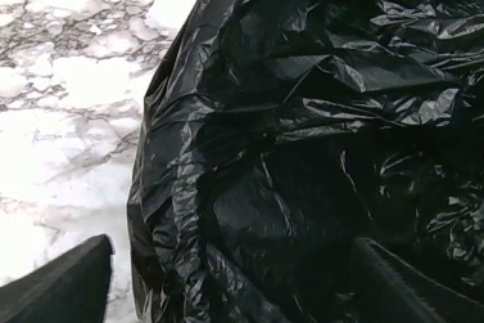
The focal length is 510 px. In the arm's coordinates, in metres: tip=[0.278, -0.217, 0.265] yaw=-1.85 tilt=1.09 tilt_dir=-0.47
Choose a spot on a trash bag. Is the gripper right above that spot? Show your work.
Trash bag: pixel (410, 68)
Going straight down, the gripper lands at: (130, 267)
Error right in the picture ≈ 0.071 m
Error up in the picture ≈ 0.069 m
Picture right, in the arm's axes = (cos(yaw), sin(yaw)) = (cos(-1.85), sin(-1.85)) = (-0.276, -0.961)
Picture up, in the arm's axes = (-sin(yaw), cos(yaw)) = (0.961, -0.276)
Move = error right · picture right + error up · picture up = 0.071 · (-0.276, -0.961) + 0.069 · (0.961, -0.276) = (0.047, -0.087) m
Goal = tip + move = (0.278, -0.217) + (0.047, -0.087) = (0.325, -0.304) m
Length of the move = √(0.047² + (-0.087)²) = 0.099 m
Lined up (within 0.02 m)? 0.099 ≥ 0.02, so no
